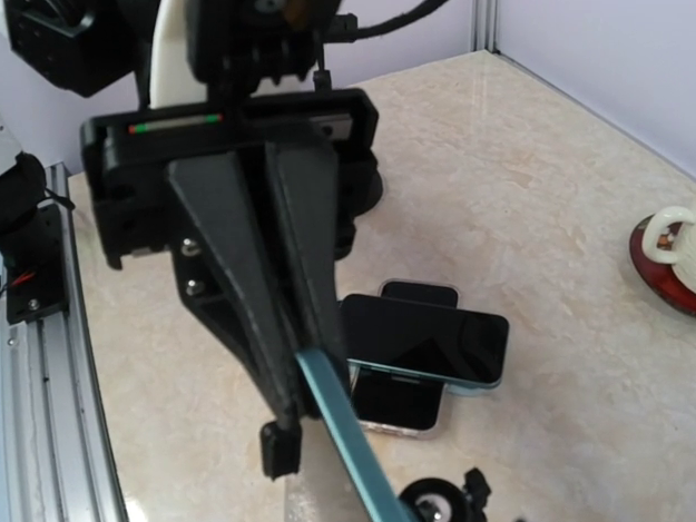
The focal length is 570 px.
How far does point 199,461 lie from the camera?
0.429 m

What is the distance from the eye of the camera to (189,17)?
127mm

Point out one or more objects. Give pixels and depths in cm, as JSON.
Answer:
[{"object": "red saucer", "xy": [665, 282], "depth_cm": 50.9}]

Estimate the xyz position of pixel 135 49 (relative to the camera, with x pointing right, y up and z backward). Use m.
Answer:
(-0.099, 0.099, -0.247)

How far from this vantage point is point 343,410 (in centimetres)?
13.2

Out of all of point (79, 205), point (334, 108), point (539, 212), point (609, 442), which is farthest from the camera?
point (79, 205)

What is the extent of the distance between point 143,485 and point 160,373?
110 millimetres

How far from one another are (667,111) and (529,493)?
544 mm

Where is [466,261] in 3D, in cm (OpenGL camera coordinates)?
(11.9, 0.0, -56.7)

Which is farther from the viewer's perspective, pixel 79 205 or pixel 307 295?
pixel 79 205

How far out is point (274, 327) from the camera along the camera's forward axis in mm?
149

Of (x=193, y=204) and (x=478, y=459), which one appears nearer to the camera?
(x=193, y=204)

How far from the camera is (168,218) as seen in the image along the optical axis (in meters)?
0.176

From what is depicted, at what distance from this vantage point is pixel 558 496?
384mm

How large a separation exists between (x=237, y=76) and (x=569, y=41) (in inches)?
30.88

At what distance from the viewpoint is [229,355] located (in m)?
0.503

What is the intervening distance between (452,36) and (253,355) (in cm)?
91.7

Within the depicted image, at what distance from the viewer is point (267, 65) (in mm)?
151
